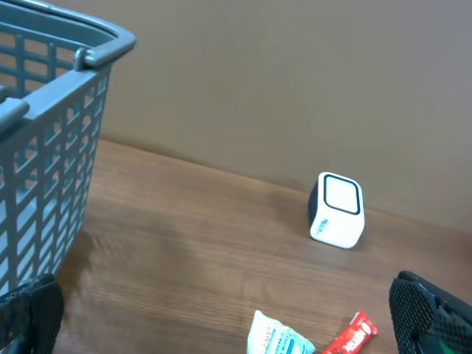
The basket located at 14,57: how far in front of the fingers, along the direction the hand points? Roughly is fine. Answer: 30 centimetres.
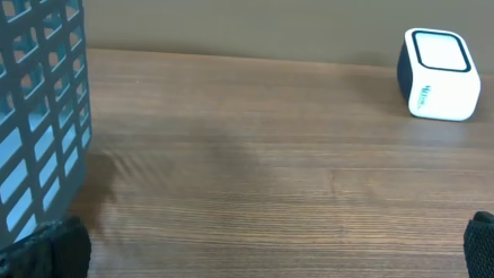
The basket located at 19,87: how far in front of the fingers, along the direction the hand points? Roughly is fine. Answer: 11 centimetres.
